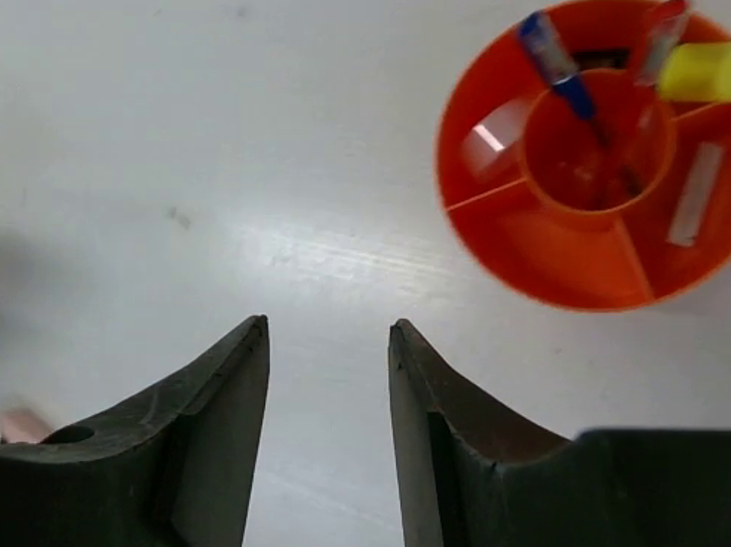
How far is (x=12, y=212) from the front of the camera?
1.709 feet

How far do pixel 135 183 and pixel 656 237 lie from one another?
38.5cm

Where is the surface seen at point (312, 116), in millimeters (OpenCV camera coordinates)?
(-39, -115, 421)

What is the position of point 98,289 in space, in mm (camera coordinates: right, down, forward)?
(-226, 14, 486)

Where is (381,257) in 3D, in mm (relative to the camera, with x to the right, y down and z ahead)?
(11, -11, 402)

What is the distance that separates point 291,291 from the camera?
42.5cm

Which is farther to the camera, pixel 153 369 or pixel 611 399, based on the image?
pixel 153 369

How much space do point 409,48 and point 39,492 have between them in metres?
0.394

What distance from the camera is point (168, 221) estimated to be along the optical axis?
46.3cm

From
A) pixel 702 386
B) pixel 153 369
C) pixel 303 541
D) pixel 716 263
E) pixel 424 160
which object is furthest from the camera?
pixel 153 369

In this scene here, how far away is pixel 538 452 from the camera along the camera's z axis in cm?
7.0

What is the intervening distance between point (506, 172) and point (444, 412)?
25.7 centimetres

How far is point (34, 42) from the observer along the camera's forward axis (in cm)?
51.4

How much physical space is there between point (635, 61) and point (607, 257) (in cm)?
13.4

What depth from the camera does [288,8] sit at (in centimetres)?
42.7

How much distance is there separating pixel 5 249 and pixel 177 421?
539 mm

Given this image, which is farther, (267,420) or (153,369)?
(153,369)

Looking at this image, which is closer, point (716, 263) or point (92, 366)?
point (716, 263)

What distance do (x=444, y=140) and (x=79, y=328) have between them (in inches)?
14.40

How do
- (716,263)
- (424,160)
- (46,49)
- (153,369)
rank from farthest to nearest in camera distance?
(46,49)
(153,369)
(424,160)
(716,263)

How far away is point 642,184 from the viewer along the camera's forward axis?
10.60 inches

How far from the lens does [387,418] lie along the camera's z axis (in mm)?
400

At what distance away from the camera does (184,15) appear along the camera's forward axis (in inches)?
18.07
